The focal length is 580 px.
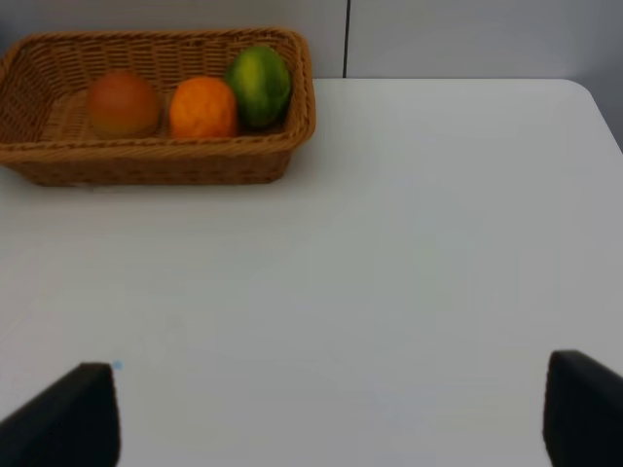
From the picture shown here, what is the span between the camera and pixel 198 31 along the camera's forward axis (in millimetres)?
598

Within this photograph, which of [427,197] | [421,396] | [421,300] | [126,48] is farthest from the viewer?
[126,48]

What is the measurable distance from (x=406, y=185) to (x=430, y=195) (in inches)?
0.96

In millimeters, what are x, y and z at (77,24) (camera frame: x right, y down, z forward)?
(-240, -219, 611)

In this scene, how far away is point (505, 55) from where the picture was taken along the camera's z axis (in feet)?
2.086

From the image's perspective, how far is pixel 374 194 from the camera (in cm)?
53.4

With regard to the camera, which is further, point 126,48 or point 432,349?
point 126,48

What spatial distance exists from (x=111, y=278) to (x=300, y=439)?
20.2 cm

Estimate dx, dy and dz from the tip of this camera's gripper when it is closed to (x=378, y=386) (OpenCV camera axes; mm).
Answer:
(42, 72, 284)

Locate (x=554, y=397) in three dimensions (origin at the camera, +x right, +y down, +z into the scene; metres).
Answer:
(0.047, 0.031, 0.114)

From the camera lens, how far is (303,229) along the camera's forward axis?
1.656ft

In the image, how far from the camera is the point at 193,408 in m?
0.395

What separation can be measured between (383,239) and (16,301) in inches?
11.59

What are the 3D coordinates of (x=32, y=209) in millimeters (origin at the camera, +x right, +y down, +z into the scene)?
(-245, -25, 523)

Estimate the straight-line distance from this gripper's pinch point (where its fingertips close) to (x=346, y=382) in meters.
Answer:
0.296

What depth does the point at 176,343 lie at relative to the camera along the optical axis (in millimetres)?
429

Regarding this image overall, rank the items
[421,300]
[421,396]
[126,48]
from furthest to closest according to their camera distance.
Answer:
1. [126,48]
2. [421,300]
3. [421,396]

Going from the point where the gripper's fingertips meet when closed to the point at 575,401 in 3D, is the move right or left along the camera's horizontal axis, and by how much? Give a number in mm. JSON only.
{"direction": "right", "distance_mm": 42}

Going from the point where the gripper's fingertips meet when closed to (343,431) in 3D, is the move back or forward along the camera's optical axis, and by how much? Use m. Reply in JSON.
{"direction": "forward", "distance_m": 0.263}

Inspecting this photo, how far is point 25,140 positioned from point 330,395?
372 mm

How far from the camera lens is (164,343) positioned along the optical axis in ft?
1.406

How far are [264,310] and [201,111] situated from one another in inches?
6.98

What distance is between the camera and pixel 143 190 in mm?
539

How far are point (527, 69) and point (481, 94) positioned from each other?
2.42 inches

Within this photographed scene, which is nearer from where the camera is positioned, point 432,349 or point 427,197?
point 432,349

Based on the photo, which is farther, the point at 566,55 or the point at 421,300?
the point at 566,55

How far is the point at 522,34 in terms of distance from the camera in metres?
0.616
